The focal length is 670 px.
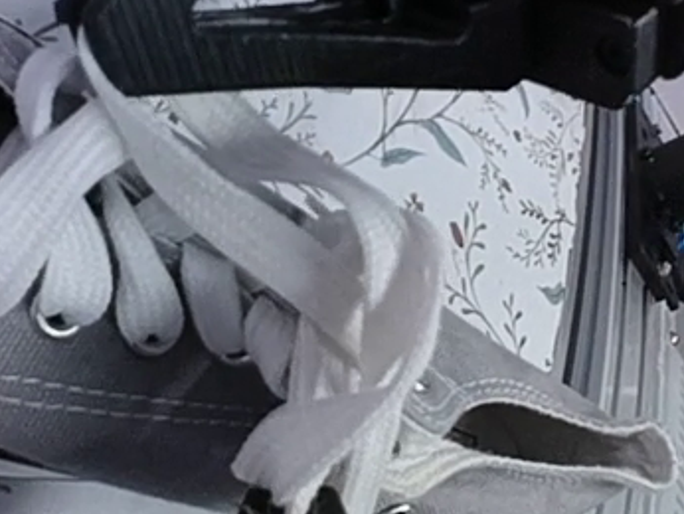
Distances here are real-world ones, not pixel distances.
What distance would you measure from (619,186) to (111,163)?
0.407 m

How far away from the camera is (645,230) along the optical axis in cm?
41.5

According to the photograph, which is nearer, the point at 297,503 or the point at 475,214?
the point at 297,503

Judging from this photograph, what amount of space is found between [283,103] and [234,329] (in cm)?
12.7

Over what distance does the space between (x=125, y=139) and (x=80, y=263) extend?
18 mm

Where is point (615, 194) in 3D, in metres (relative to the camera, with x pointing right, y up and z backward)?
(0.180, 0.037, -0.418)

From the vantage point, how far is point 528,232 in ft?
1.020

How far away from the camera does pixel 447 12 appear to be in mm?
112

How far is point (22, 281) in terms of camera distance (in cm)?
8.4

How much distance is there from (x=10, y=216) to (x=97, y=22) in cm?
2.9

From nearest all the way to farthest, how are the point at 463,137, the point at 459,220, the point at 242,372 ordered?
the point at 242,372 < the point at 459,220 < the point at 463,137

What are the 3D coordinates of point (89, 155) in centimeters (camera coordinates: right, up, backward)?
(-3.4, 1.3, -8.6)

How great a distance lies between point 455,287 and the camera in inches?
9.90

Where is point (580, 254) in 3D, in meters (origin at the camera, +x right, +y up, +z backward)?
(0.128, 0.000, -0.348)

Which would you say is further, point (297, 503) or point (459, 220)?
point (459, 220)

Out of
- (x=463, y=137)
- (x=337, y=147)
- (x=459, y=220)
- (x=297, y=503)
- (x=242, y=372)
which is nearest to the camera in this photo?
(x=297, y=503)

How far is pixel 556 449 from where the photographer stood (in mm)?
161

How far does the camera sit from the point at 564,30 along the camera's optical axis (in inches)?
4.45

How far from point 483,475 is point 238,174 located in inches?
3.34

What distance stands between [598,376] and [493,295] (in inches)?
3.65

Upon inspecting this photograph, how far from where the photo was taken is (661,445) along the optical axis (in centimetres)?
16.1

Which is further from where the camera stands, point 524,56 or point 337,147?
point 337,147

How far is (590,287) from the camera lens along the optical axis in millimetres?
343
